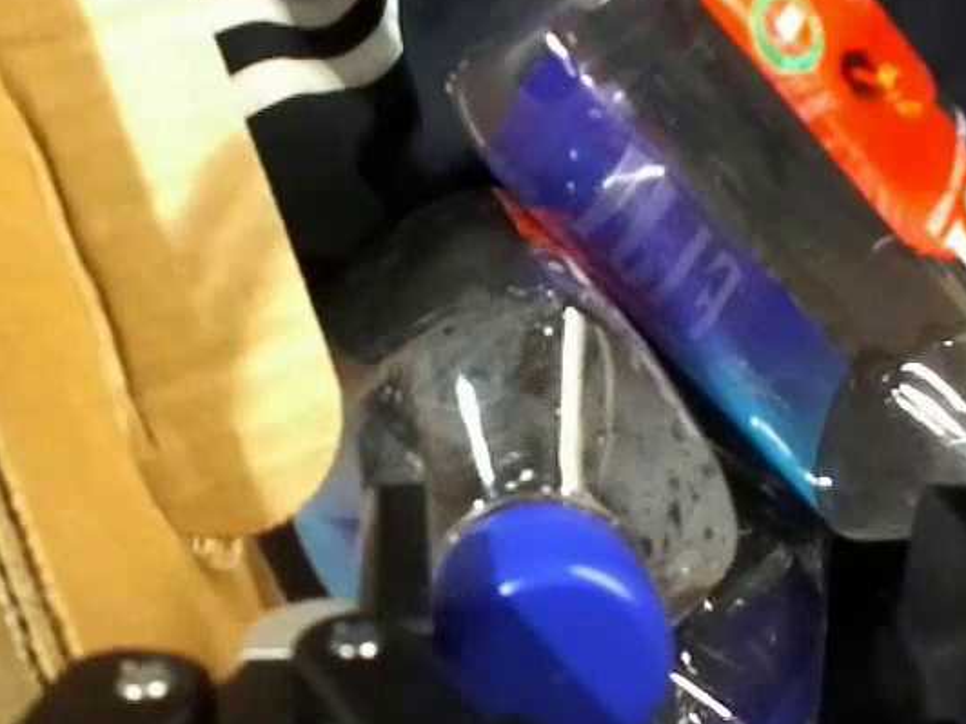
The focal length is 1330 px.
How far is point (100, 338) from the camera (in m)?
0.186
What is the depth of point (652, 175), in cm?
23.6
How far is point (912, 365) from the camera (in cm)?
24.6
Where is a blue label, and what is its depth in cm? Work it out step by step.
Location: (687, 280)
Opposite edges: (516, 101), (821, 426)
Apparent span = sqrt((821 - 516)^2 + (426 - 101)^2) = 446 px
Physical span ≈ 8.7 cm
Depth = focal length * physical span / apparent span = 1330 * 8.7 / 446 = 25.9 cm
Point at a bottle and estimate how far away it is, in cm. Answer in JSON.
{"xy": [718, 131], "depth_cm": 22.9}
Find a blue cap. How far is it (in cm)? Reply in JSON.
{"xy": [549, 612], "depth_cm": 16.1}
